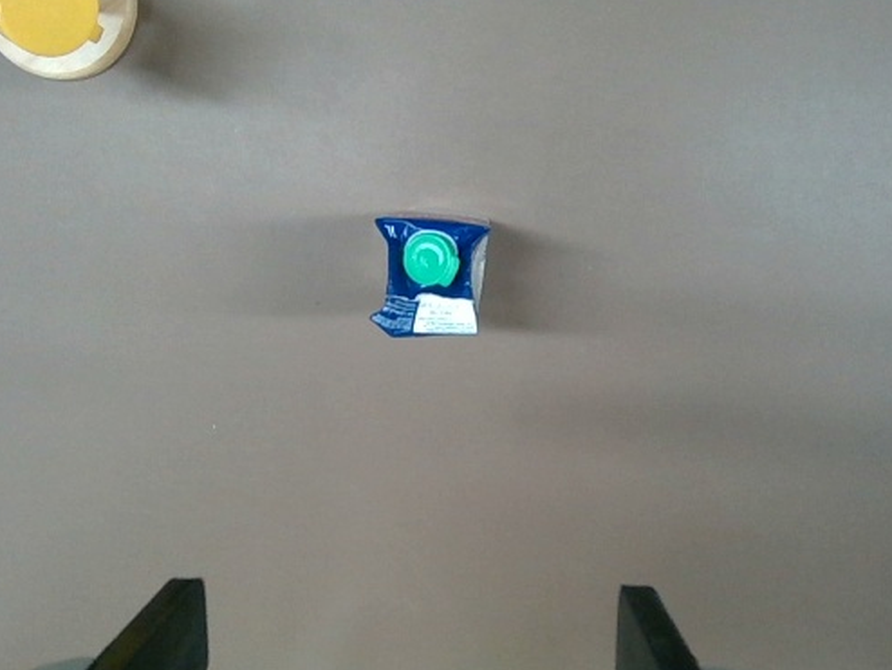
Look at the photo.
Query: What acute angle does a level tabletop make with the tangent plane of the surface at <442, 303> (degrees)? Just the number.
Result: 10
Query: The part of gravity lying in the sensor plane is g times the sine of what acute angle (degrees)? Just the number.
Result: 11
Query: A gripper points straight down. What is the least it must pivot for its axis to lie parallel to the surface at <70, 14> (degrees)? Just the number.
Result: 47
